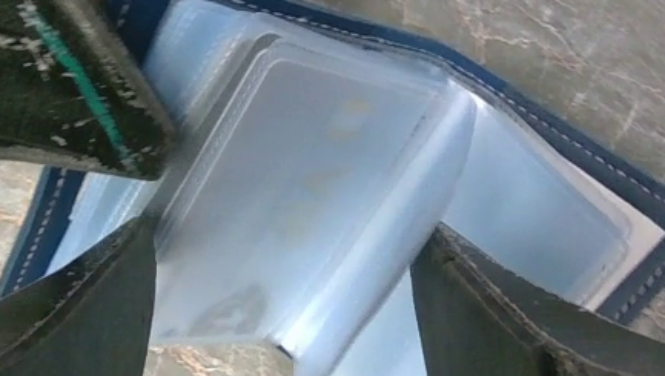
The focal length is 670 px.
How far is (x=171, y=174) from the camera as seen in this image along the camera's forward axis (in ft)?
0.441

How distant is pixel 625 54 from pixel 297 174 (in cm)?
10.9

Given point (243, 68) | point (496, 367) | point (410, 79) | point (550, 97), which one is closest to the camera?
point (496, 367)

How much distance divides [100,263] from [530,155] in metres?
0.094

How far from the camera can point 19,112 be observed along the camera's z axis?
11.4 cm

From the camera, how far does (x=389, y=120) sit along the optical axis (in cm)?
14.7

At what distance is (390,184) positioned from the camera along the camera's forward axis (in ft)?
0.511

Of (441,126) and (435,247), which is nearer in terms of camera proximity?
(435,247)

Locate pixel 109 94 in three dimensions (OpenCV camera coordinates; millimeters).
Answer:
(-40, -17, 117)

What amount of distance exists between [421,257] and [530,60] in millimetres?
84

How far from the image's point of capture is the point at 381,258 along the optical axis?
0.526 ft

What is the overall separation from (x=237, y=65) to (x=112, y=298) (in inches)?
1.90

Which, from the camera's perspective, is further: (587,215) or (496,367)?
(587,215)

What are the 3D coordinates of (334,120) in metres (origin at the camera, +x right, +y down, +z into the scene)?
(0.000, -0.014, 0.140)

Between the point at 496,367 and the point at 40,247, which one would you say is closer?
the point at 496,367

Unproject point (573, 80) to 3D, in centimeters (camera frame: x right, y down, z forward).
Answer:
(6.9, -3.1, 19.4)

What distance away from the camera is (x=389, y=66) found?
143 millimetres

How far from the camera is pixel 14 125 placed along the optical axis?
0.115 meters

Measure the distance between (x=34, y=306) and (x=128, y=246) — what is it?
3.1 cm

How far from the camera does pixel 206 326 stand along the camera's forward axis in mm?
163

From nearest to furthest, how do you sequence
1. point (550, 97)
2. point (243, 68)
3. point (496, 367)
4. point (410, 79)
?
1. point (496, 367)
2. point (243, 68)
3. point (410, 79)
4. point (550, 97)

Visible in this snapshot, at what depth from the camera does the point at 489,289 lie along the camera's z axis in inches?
4.03

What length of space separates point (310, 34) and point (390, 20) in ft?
0.244
